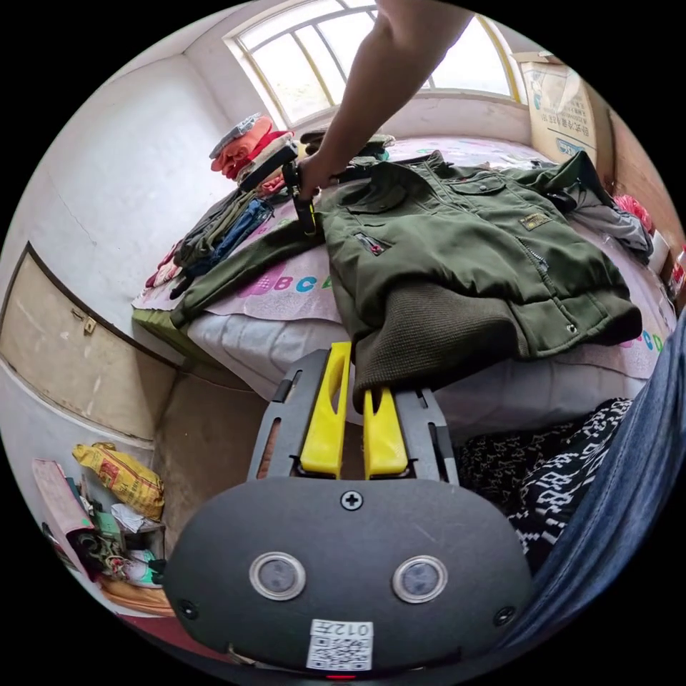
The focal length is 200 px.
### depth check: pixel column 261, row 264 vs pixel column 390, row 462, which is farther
pixel column 261, row 264

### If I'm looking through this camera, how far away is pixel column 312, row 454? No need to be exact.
7 centimeters

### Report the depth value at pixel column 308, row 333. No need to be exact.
35 centimeters

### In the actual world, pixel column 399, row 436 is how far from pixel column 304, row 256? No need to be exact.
51 centimeters

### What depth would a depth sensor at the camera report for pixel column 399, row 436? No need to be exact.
7 centimeters

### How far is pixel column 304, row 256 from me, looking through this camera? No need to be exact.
49 centimeters

